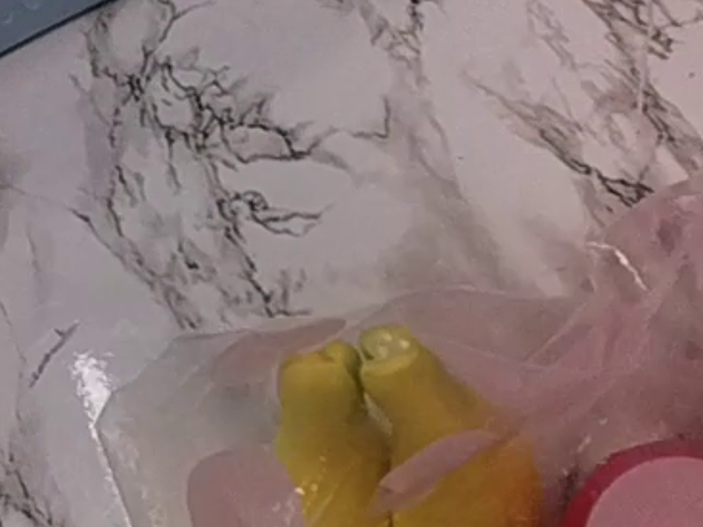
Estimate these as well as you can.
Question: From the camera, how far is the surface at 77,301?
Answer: 0.211 m

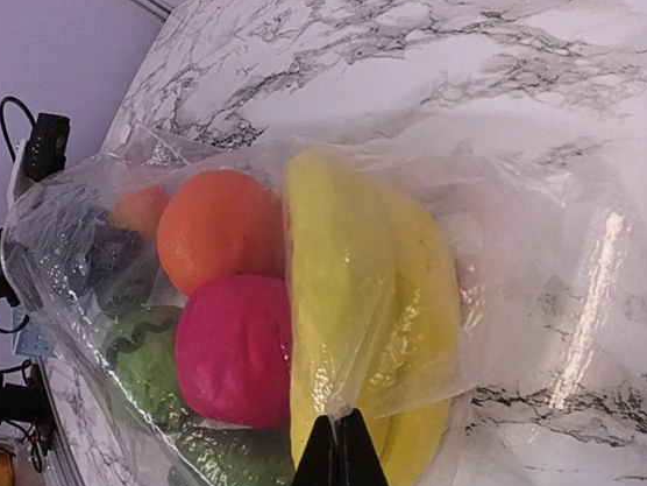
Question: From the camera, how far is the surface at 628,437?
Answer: 0.103 m

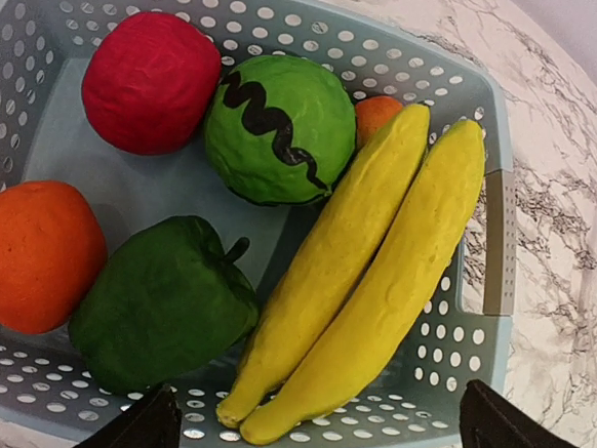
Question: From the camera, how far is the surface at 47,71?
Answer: 0.169 m

